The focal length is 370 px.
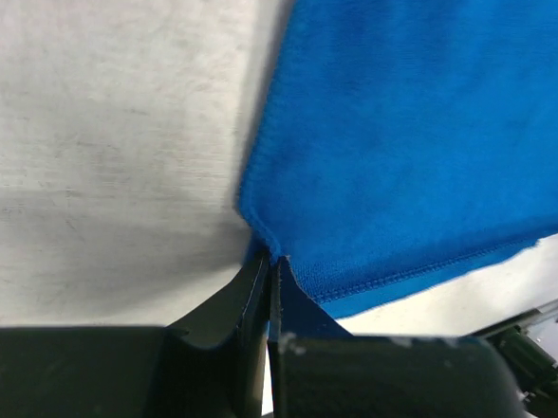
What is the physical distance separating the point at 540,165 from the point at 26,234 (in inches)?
9.99

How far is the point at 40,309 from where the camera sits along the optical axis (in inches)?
4.64

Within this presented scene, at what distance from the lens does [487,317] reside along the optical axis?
420mm

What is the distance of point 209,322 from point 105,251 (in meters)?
0.057

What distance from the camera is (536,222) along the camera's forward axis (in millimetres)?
265

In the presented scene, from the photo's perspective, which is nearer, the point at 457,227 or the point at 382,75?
the point at 382,75

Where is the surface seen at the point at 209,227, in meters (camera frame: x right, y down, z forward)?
(-0.025, 0.007, 0.134)

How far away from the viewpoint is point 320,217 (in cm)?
15.2

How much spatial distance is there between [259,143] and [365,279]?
0.354ft

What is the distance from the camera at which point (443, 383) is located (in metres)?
0.030

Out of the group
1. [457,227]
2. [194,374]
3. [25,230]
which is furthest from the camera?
[457,227]

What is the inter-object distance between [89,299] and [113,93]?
0.072 meters

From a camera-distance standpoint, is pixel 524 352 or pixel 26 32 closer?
pixel 26 32

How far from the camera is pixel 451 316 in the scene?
1.138 feet

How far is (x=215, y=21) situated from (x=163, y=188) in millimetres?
50

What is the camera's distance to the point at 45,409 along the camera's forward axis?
29mm

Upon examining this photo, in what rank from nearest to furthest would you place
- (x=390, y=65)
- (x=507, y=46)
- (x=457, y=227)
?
(x=390, y=65) → (x=507, y=46) → (x=457, y=227)

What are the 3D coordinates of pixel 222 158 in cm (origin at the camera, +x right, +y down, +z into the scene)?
(-1.8, -1.6, 12.0)

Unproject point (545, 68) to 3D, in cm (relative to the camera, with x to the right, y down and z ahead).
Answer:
(11.8, -6.2, 16.5)

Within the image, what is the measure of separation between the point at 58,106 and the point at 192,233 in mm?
58

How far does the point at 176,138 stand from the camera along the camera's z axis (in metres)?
0.109

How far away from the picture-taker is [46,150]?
9.3 cm

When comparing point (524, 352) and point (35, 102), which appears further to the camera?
point (524, 352)
